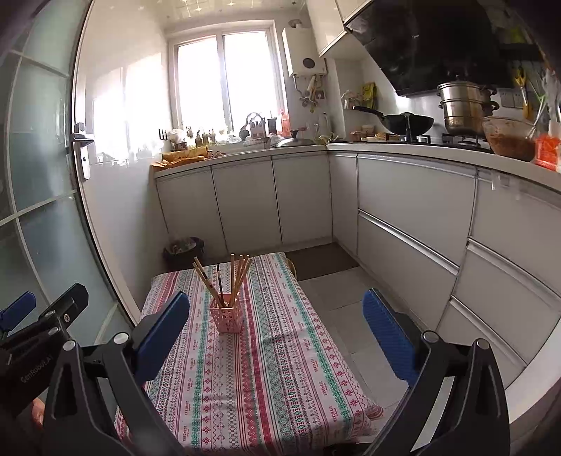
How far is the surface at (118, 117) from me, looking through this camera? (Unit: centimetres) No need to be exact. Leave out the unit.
75
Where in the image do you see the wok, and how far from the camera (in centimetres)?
(407, 123), 79 centimeters
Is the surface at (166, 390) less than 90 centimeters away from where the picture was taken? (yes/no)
yes
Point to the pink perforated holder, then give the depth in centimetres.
(227, 317), 56 centimeters
